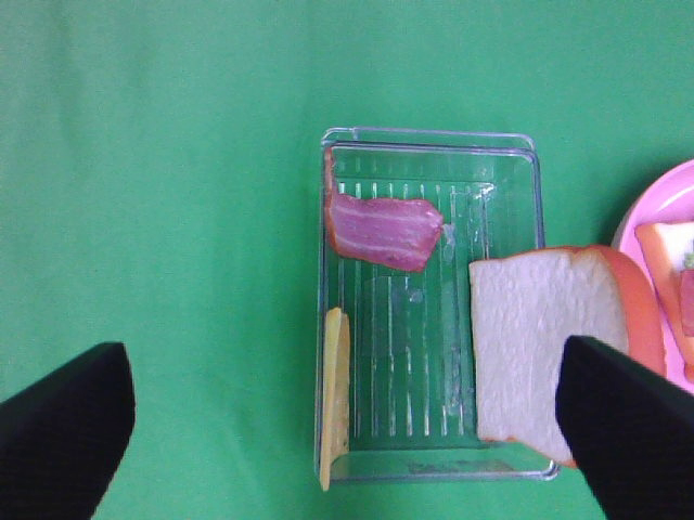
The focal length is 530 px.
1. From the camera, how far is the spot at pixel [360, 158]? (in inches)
Its depth is about 13.4 inches.
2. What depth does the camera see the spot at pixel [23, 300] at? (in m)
Depth: 0.323 meters.
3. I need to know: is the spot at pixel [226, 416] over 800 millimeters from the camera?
No
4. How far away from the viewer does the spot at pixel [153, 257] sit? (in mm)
Approximately 338 millimeters.
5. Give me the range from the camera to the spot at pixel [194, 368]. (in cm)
Approximately 32.7 centimeters.
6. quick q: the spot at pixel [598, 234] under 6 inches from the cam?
No
